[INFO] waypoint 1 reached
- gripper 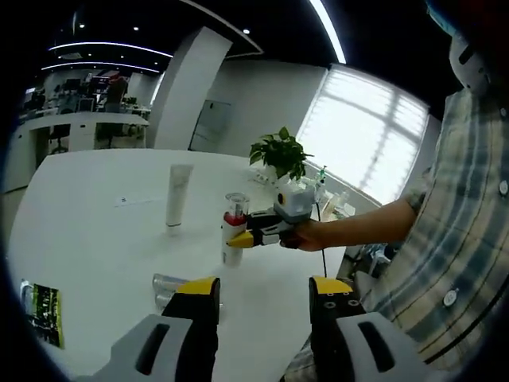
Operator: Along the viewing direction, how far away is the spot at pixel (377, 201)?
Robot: 1.874 meters
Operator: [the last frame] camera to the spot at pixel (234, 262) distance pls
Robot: 0.337 meters
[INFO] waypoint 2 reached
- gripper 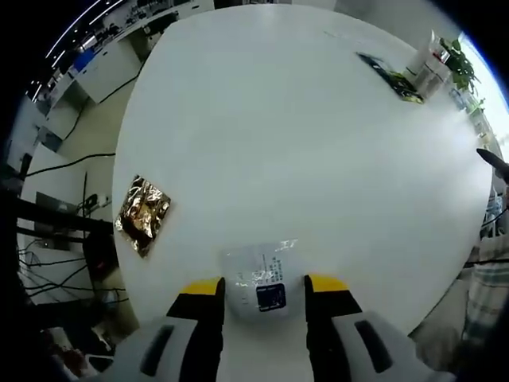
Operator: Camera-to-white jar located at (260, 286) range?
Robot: 0.121 meters
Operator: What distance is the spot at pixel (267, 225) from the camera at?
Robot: 0.133 meters
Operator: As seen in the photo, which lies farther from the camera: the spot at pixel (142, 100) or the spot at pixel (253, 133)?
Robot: The spot at pixel (142, 100)
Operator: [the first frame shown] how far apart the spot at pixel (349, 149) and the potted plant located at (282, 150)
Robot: 1.604 meters
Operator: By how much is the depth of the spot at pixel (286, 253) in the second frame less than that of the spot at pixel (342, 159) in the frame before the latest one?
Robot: 1.971 meters
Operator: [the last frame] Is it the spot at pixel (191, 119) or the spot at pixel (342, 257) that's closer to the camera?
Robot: The spot at pixel (342, 257)
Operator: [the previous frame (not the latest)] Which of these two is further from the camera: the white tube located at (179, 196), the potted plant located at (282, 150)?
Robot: The potted plant
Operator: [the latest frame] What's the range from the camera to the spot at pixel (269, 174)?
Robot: 0.142 meters
